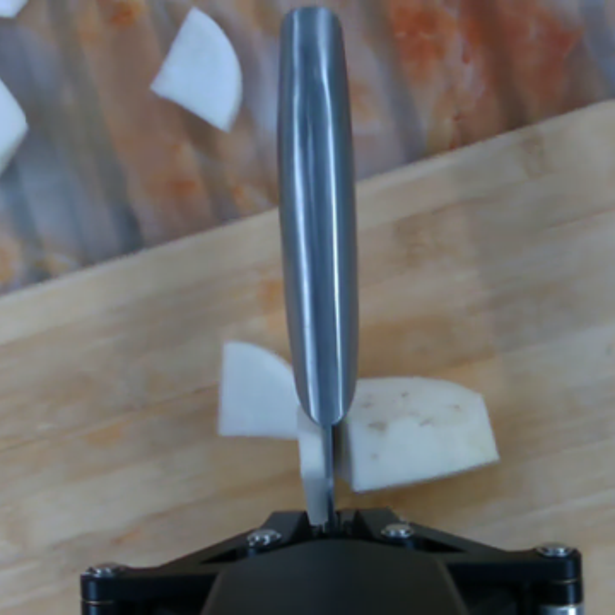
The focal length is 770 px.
<question>If an object sitting exactly at the photo's centre swapped places with the bamboo cutting board near <41, 463>, which way would the bamboo cutting board near <41, 463> move, right or left?</question>
<answer>right</answer>
<question>Suppose a robot must pull the bamboo cutting board near <41, 463>, not push it, so it ends up further off-centre in the image. Which side of the bamboo cutting board near <41, 463> should the gripper hold, left or right?</question>
<answer>left</answer>
